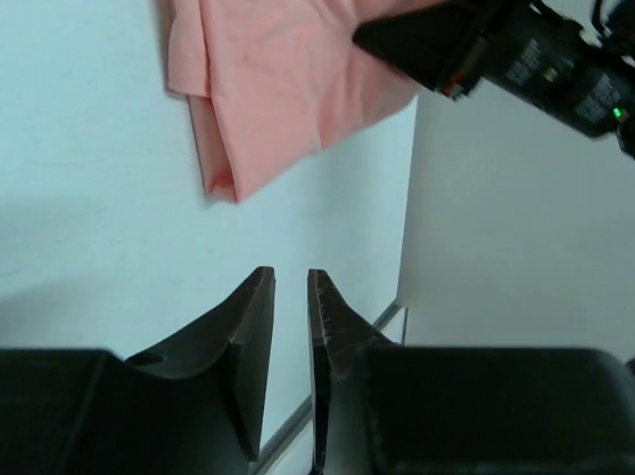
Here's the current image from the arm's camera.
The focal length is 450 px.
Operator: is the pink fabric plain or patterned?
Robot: plain, solid colour
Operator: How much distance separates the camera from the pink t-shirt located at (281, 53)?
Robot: ~322 mm
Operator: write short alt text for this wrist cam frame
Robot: A robot arm's gripper holds folded pink cloth above a pale tabletop, seen from another gripper's camera.
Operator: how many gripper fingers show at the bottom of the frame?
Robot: Two gripper fingers are visible.
